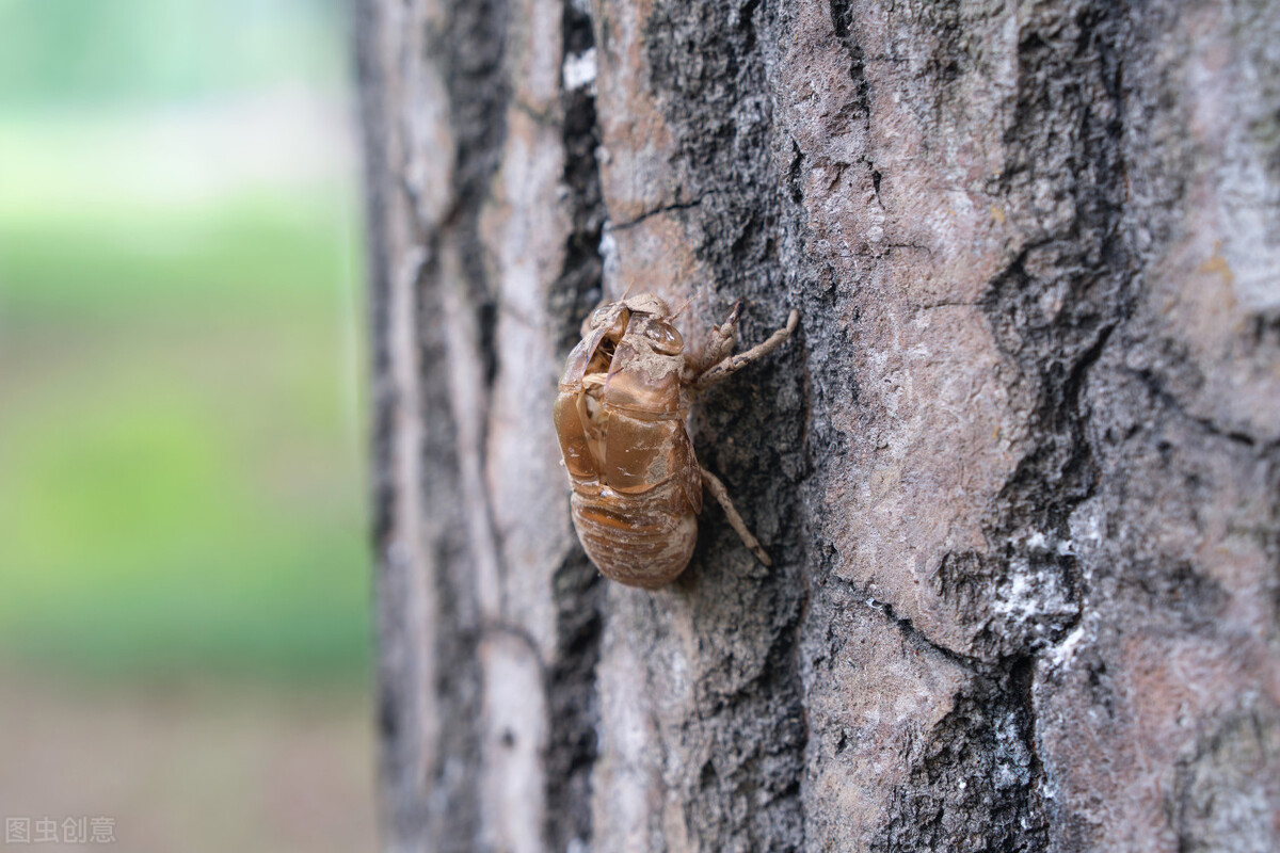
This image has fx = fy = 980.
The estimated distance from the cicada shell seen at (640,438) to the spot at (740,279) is 18 millimetres.
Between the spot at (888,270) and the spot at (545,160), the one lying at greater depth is the spot at (545,160).
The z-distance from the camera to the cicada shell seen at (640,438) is 95 millimetres.
